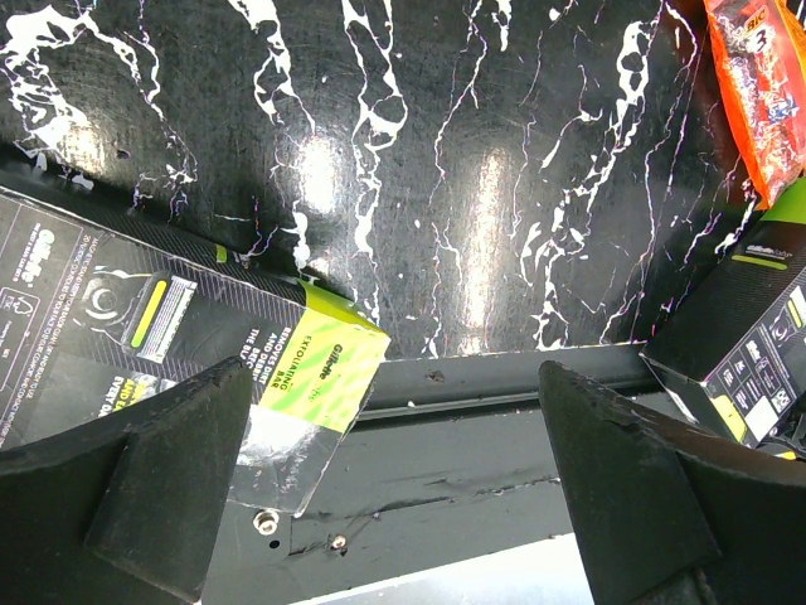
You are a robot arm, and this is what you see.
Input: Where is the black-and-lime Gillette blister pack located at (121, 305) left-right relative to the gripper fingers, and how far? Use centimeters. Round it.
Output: I'd say 10 cm to the left.
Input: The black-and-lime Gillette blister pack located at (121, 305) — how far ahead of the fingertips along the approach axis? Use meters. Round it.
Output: 0.03 m or so.
